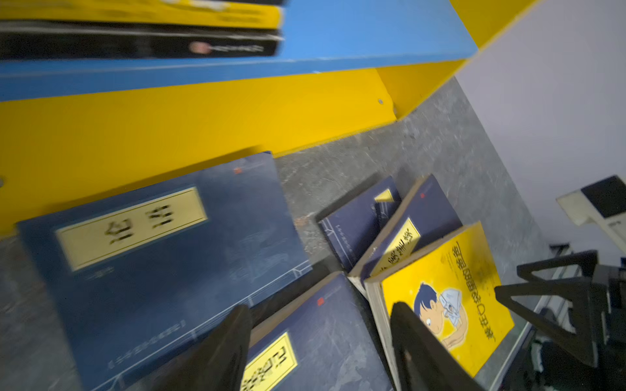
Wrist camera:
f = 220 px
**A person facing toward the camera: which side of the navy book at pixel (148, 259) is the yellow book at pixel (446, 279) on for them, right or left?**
left

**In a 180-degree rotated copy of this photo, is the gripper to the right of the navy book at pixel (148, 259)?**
no

